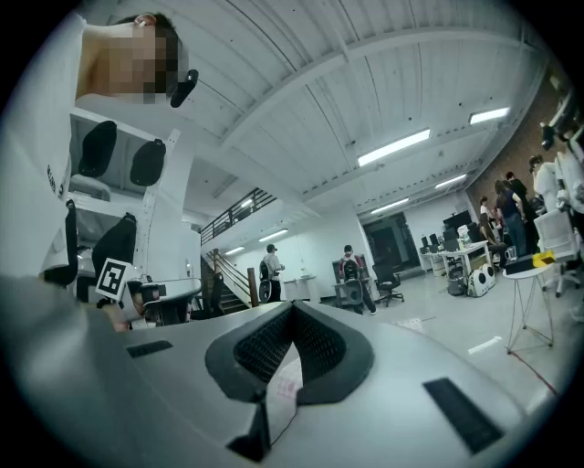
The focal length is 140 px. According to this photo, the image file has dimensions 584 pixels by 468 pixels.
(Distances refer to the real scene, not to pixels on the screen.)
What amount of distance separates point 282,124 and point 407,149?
7.506 ft

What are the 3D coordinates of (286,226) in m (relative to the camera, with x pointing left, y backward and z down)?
(0.204, -4.691, -0.292)

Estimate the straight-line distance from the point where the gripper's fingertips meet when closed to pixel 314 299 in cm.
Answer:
372.4

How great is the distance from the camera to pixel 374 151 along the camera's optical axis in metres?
1.550

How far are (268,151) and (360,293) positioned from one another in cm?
291.7

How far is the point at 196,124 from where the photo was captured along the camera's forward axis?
115.2 cm

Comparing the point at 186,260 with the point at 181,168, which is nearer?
the point at 181,168

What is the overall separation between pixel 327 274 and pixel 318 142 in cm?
319.9

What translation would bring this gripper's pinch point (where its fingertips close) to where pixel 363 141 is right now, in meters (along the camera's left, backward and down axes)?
(-1.145, -1.721, -1.560)

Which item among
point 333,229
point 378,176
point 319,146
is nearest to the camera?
point 319,146

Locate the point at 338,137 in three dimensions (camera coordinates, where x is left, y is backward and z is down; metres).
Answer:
(-0.689, -1.757, -1.454)

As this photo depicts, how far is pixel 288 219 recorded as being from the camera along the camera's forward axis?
4367 millimetres

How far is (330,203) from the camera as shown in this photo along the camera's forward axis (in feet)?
12.373

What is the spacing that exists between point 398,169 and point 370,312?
10.556 feet

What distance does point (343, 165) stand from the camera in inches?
93.58

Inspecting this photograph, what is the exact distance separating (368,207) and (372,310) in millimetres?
3014

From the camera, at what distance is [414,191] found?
3.241m

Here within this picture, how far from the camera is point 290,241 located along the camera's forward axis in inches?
178.04

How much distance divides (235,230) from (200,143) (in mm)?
3449

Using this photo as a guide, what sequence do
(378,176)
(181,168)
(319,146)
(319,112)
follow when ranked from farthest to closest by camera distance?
(378,176) > (319,146) > (319,112) > (181,168)

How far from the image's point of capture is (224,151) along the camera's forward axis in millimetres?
1513

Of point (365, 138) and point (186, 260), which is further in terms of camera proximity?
point (186, 260)

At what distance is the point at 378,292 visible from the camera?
3.000 m

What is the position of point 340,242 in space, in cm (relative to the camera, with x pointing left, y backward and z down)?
(-133.5, -371.9, 22.1)

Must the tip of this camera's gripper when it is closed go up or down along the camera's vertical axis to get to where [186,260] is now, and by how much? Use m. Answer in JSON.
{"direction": "down", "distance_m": 0.514}

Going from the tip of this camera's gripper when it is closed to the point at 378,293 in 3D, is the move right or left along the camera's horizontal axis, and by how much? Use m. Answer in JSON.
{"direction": "right", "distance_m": 2.147}

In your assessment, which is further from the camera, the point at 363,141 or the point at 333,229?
the point at 333,229
